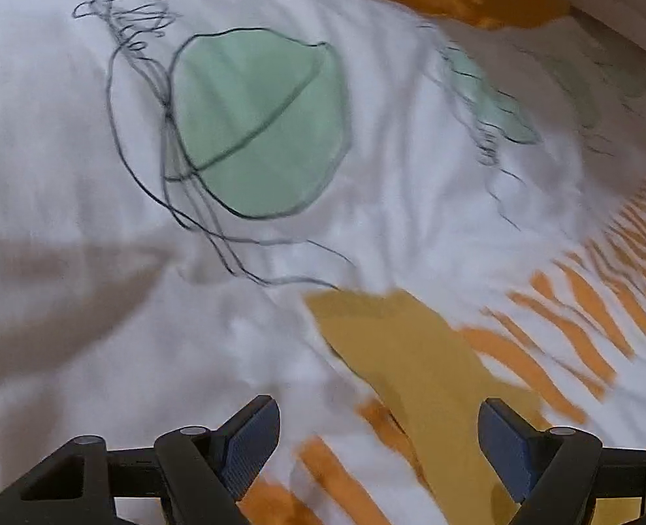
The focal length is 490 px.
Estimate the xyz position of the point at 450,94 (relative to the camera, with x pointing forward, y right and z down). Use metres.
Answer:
(0.356, 0.097, -0.133)

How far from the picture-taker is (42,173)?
16.1 centimetres

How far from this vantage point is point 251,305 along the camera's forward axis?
208 mm

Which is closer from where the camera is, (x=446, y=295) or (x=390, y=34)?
(x=446, y=295)

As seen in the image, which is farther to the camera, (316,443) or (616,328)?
(616,328)

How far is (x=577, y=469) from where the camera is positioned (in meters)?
0.073

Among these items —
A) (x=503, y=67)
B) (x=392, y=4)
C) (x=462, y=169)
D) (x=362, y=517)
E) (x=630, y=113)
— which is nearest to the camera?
(x=362, y=517)

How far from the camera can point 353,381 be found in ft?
0.675

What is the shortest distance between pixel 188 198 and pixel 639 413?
28.9cm

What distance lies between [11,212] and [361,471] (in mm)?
164

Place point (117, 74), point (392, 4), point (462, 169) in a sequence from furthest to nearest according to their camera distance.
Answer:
1. point (392, 4)
2. point (462, 169)
3. point (117, 74)

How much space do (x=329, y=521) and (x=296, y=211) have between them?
155 millimetres

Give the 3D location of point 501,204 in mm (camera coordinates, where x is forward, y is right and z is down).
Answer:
(348, 134, -46)

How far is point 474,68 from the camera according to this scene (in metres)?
0.422

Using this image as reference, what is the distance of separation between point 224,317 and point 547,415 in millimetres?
176

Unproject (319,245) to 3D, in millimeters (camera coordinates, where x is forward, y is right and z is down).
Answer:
(261, -2, -9)

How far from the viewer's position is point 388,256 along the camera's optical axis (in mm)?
294

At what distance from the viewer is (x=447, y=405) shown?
8.45 inches

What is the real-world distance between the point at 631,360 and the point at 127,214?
31.8cm

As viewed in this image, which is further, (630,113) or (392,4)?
(630,113)

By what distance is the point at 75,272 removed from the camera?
0.162 meters

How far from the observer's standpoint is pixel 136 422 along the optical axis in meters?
0.153

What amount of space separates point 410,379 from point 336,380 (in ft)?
0.128
